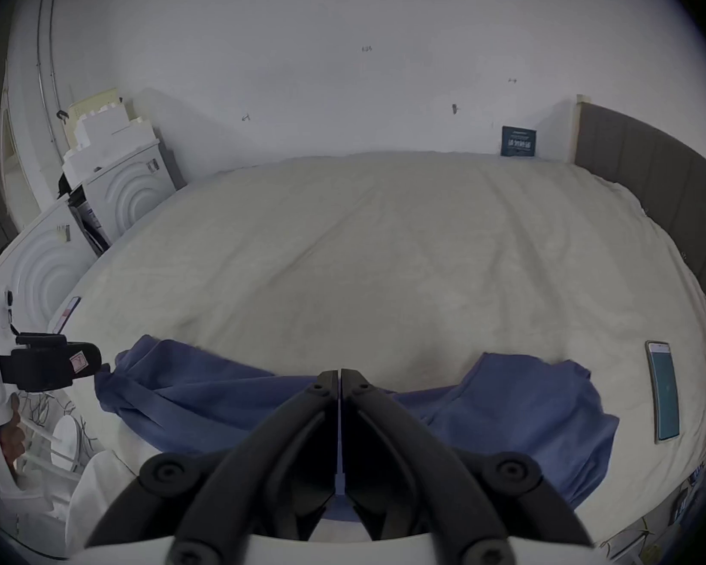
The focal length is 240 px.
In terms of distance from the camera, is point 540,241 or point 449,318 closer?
point 449,318

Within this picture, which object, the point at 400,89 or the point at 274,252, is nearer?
the point at 274,252

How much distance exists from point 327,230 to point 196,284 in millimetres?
282

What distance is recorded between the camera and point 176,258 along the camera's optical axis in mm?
496

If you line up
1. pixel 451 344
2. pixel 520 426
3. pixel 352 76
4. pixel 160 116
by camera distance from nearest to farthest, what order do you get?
pixel 520 426
pixel 451 344
pixel 352 76
pixel 160 116

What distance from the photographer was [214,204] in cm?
71.9

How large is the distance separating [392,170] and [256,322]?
2.002 feet

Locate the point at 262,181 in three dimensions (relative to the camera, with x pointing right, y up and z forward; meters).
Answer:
(-0.333, 0.372, 0.804)

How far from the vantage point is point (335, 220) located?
1.641 feet

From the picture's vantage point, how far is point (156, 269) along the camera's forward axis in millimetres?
475

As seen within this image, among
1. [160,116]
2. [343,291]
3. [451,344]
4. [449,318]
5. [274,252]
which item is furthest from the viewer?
[160,116]

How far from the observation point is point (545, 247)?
350 mm

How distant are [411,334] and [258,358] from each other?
0.194 m

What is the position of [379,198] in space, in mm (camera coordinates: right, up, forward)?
(64, 196, 552)

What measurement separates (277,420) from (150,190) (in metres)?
1.543

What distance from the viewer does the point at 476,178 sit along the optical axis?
0.590 m

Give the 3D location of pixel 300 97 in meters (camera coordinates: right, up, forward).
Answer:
(-0.225, 0.829, 0.865)

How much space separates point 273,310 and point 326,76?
1021 millimetres

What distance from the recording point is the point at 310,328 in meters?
0.312

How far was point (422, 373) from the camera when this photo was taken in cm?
24.9

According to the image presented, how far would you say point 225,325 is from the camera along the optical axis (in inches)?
12.96

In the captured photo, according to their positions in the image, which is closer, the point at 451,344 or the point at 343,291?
the point at 451,344

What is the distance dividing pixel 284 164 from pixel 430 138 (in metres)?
0.652
